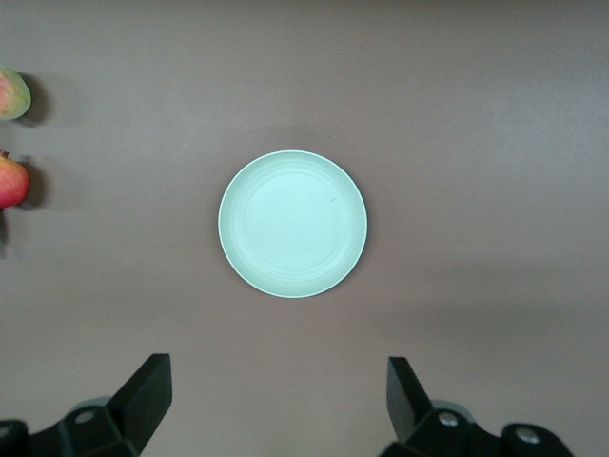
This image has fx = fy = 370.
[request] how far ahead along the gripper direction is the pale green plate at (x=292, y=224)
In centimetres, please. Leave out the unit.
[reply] 42.0
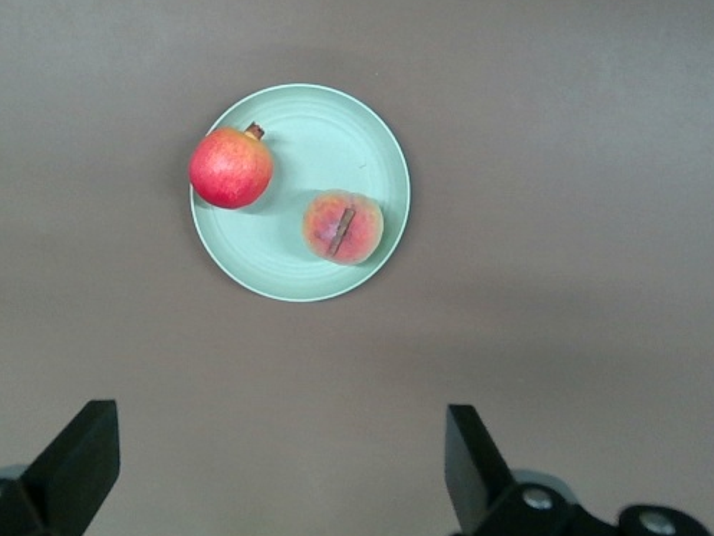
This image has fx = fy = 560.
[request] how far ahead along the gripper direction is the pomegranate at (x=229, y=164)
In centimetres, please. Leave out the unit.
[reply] 37.3
